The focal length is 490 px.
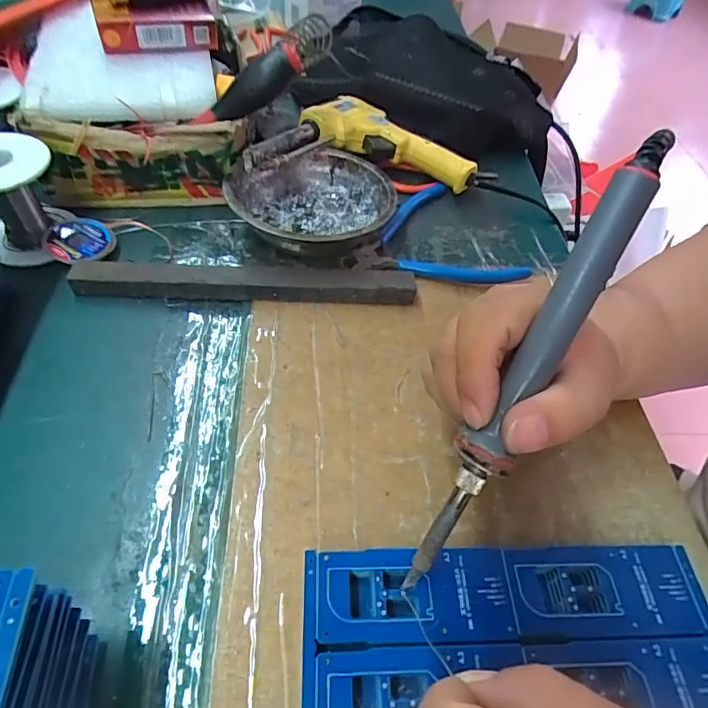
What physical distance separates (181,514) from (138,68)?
33.4cm

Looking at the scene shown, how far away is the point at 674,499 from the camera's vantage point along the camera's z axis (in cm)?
28.5

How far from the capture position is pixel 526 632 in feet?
0.726

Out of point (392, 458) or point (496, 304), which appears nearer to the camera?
point (496, 304)

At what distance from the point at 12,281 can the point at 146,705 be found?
28.3cm

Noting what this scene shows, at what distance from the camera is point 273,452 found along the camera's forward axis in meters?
0.281

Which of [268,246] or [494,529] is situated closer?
[494,529]

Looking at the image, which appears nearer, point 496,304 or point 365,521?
point 496,304

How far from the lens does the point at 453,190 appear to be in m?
0.429

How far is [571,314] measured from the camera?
0.660ft

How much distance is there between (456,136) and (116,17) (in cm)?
29.5

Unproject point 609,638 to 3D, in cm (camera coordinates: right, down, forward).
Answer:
(11.6, 12.9, 22.3)

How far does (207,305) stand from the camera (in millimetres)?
348

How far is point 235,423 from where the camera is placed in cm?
29.3

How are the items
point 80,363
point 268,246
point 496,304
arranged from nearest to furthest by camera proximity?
point 496,304
point 80,363
point 268,246

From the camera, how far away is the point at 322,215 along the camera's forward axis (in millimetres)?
372

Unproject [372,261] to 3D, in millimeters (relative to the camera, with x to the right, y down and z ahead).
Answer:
(14, -70, 370)

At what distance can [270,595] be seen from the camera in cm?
23.6

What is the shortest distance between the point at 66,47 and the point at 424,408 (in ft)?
1.257

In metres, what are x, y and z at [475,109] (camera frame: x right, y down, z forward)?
(0.110, -0.222, 0.446)

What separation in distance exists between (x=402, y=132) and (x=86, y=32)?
0.263 meters

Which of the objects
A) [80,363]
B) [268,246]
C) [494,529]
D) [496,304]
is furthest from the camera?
[268,246]

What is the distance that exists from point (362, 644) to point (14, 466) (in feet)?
0.684
